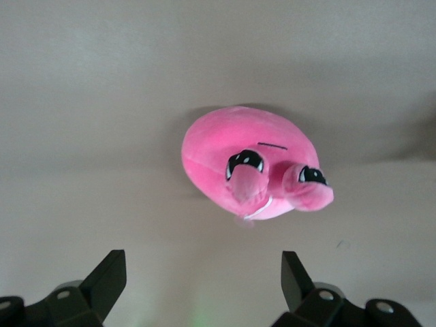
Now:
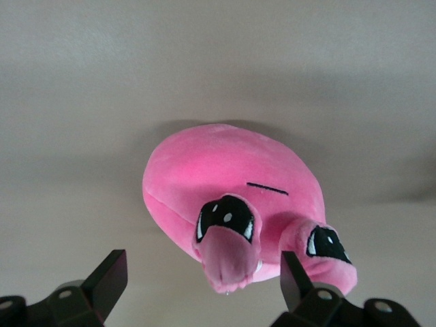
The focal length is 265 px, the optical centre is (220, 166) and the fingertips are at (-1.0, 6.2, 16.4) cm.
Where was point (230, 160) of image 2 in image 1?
[245, 128]
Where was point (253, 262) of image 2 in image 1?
[264, 184]
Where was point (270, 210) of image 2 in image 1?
[275, 160]
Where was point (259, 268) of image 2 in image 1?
[270, 202]
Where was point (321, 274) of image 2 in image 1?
[308, 191]
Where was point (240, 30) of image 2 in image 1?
[245, 34]
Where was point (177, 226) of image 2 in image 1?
[211, 178]
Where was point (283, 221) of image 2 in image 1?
[284, 166]
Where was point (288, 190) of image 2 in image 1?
[287, 146]
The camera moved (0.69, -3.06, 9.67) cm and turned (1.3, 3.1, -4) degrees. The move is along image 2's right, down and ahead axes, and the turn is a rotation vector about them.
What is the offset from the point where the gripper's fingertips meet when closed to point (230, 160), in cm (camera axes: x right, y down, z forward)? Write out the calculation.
Match in image 1: (245, 128)
Lens distortion: small
Without the rotation = (245, 128) rotated by (-1.3, -3.1, 4) degrees = (233, 136)
Parallax in y = 136 - 160 = -24 px
Pixels from centre = 136 - 166 = -30 px
Depth = (focal length * move down - pixels from centre * move ahead) / parallax = (265 * (-3.06) - (-30) * 9.67) / (-24) = (-810.9 - (-290.1)) / (-24) = -520.8 / (-24) = 21.7 cm
Right of the camera = (x - centre x) * depth / focal length = (230 - 220) * 21.7 / 265 = 0.8 cm
Down from the camera = (y - centre y) * depth / focal length = (160 - 166) * 21.7 / 265 = -0.5 cm
From the fingertips = (right, down, depth) - fingertips = (0.8, -0.5, 21.7) - (-1.0, 6.2, 16.4) = (1.8, -6.7, 5.3) cm
Between the fingers? no
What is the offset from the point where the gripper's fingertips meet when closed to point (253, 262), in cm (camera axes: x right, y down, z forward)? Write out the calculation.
Match in image 1: (264, 184)
Lens distortion: small
Without the rotation = (264, 184) rotated by (-1.3, -3.1, 4) degrees = (248, 192)
Parallax in y = 192 - 262 = -70 px
Pixels from centre = 192 - 166 = 26 px
Depth = (focal length * move down - pixels from centre * move ahead) / parallax = (265 * (-3.06) - 26 * 9.67) / (-70) = (-810.9 - 251.42) / (-70) = -1062.32 / (-70) = 15.2 cm
Right of the camera = (x - centre x) * depth / focal length = (253 - 220) * 15.2 / 265 = 1.9 cm
Down from the camera = (y - centre y) * depth / focal length = (262 - 166) * 15.2 / 265 = 5.5 cm
From the fingertips = (right, down, depth) - fingertips = (1.9, 5.5, 15.2) - (-1.0, 6.2, 16.4) = (2.9, -0.7, -1.2) cm
Between the fingers? maybe
